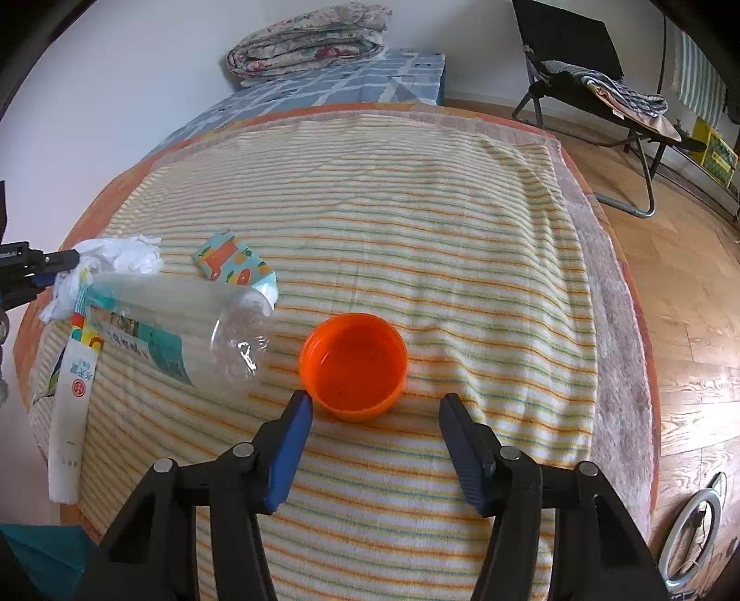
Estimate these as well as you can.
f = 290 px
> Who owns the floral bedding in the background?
The photo cannot show its owner.
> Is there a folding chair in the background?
Yes, a folding chair stands in the background.
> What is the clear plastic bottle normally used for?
Holding liquids.
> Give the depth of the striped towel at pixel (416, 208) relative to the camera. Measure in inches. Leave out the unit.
7.5
